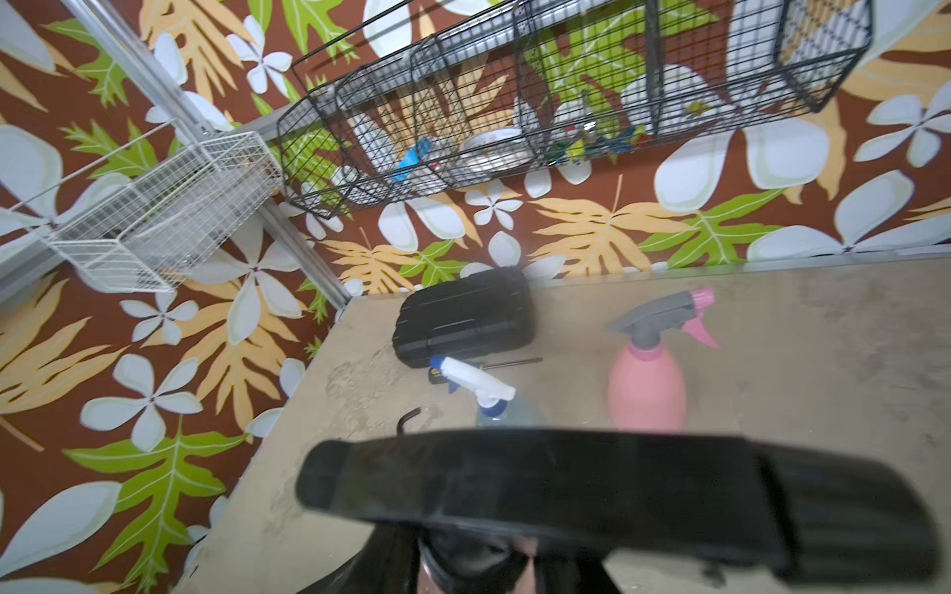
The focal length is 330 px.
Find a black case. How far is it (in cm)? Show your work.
Position in the image: (467, 318)
Edge pixels: (394, 331), (532, 303)
Size in the image = √((532 - 394)² + (331 - 303)²) = 141 px
Physical size ≈ 24.5 cm
Depth = focal length · physical size / size in the image = 330 · 24.5 / 141 = 57.3 cm
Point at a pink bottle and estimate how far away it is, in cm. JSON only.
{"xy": [645, 386], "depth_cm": 33.6}
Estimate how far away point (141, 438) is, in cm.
52.2
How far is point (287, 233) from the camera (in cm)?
74.4
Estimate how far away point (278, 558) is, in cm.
47.7
